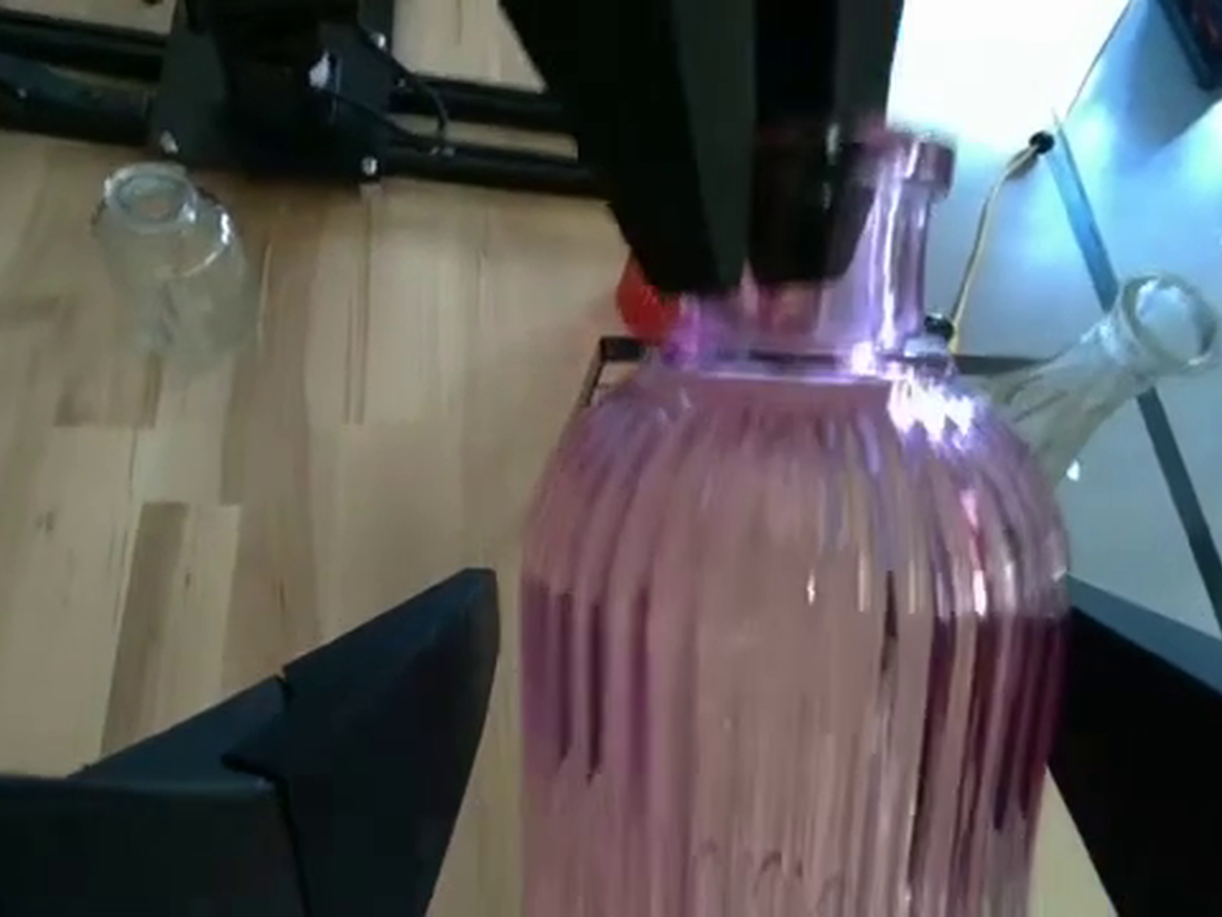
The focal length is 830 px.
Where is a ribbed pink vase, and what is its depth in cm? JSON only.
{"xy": [798, 546], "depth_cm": 7.3}
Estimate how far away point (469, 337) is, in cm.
48.9
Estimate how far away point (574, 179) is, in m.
0.55
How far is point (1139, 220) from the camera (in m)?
2.14
